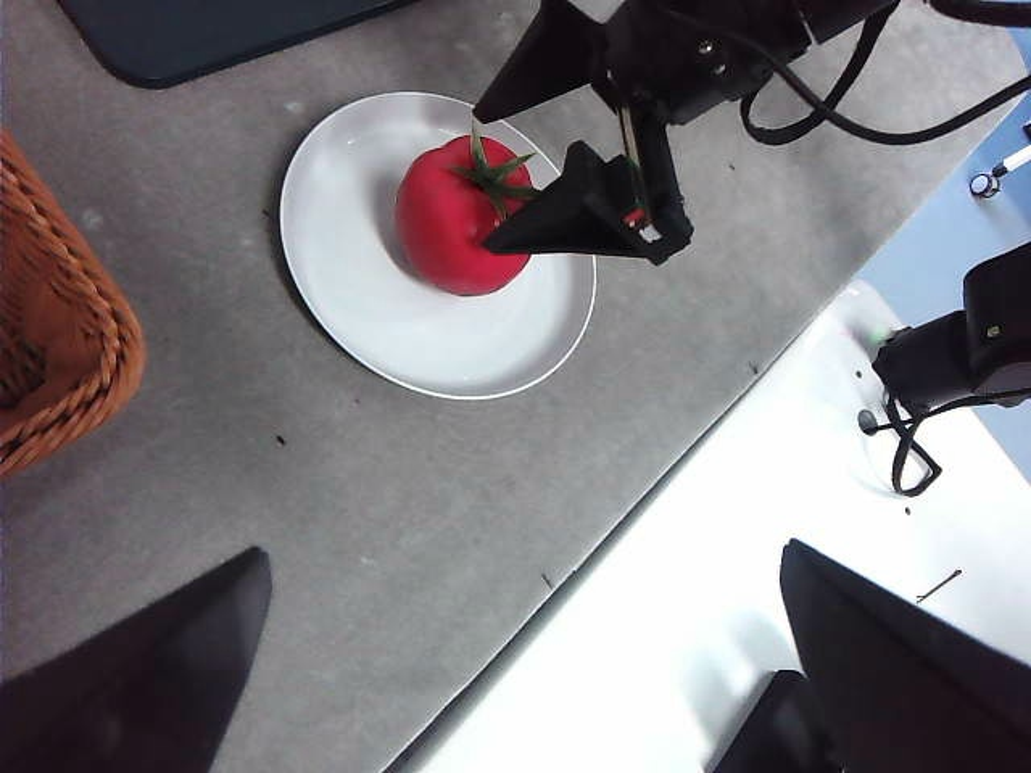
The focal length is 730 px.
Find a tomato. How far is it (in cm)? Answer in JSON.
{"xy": [448, 226], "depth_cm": 36.5}
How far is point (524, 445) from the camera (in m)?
0.42
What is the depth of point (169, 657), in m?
0.09
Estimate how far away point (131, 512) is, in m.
0.32
